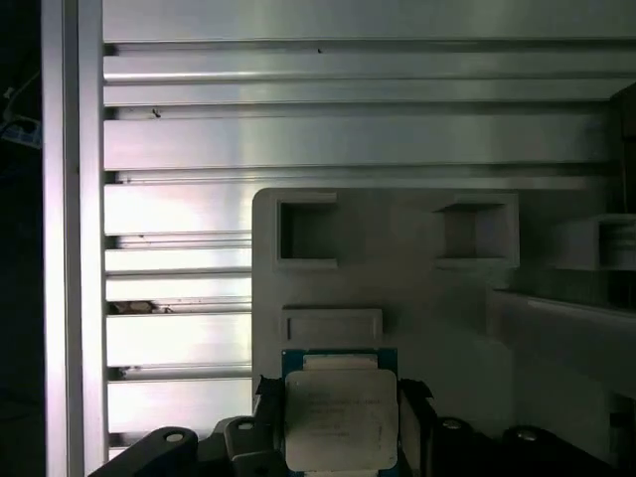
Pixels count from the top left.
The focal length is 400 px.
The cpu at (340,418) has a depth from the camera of 14.7 cm.
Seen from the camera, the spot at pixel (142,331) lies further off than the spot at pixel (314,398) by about 9.0 cm.
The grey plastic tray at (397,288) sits 23.5 cm from the camera.
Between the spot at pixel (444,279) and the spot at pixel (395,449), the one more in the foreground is the spot at pixel (395,449).
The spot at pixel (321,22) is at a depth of 24.4 cm.
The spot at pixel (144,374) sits 23.9 cm from the camera.
